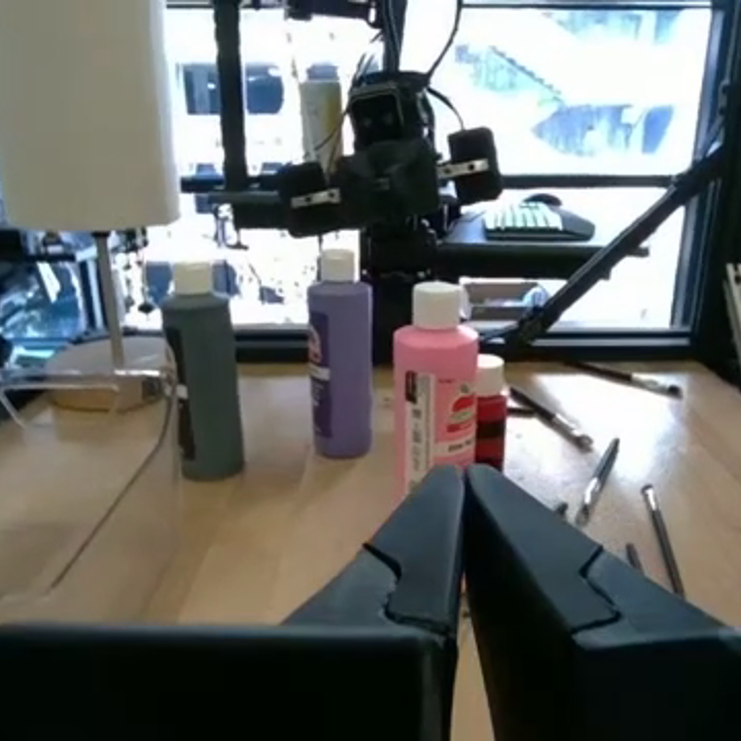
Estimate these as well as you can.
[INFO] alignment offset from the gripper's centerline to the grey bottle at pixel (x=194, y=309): left: 0.150 m and down: 0.058 m
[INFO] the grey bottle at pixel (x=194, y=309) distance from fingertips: 0.387 m
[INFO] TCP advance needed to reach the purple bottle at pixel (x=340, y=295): 0.382 m
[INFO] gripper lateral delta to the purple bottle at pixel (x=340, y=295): left: 0.052 m
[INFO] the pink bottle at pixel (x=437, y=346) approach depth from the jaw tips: 0.259 m
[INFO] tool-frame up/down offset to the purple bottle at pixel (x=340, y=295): down: 0.055 m
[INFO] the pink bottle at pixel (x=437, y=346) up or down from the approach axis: down
